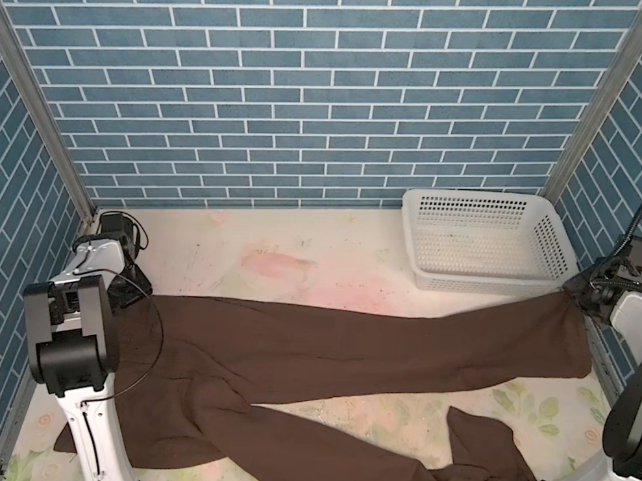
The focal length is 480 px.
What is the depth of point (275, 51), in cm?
94.2
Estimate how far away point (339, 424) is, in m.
0.883
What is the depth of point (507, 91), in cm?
101.9
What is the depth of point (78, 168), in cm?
117.1
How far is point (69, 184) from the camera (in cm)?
118.2
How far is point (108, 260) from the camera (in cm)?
72.0
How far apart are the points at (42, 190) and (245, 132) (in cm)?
47.0
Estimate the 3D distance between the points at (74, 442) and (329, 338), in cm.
51.1
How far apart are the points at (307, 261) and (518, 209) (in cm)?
52.2
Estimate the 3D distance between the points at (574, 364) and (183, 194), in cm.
96.4
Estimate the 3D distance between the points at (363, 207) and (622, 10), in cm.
66.5
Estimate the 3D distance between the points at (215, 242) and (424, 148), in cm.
55.3
